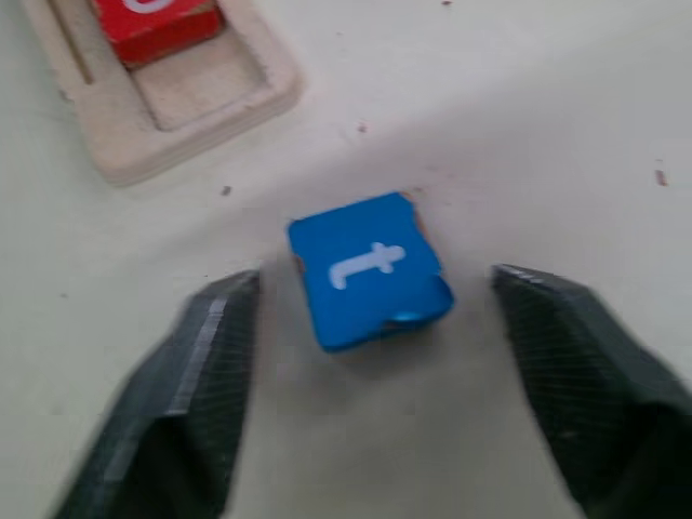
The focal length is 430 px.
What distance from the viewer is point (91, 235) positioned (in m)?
0.110

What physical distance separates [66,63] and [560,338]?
5.70 inches

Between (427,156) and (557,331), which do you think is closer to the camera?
(557,331)

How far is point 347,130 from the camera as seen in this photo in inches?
4.65

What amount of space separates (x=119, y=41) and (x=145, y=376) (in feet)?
0.326

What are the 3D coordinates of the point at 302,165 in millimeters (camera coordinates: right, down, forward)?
(-10, -25, 115)

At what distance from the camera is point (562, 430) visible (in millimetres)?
71

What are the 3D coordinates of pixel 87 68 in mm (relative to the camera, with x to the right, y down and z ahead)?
(-73, -55, 121)

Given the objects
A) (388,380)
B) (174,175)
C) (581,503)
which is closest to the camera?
(581,503)

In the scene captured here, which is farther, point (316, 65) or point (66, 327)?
point (316, 65)

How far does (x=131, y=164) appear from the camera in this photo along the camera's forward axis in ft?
0.371

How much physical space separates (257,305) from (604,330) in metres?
0.070

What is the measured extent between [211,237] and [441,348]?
6.2cm

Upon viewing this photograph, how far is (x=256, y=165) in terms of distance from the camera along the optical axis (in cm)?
11.5

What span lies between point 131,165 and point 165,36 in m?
0.040

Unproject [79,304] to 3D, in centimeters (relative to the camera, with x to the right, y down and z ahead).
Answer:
(-6.4, 1.1, 10.3)

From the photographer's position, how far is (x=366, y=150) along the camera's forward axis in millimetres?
116

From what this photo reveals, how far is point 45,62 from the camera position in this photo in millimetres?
128

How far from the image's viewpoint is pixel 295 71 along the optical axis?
12.3 cm

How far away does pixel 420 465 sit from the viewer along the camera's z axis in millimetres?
83

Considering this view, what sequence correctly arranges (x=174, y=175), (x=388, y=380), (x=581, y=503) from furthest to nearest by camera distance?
(x=174, y=175) → (x=388, y=380) → (x=581, y=503)

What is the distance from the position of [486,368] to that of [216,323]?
0.057 meters
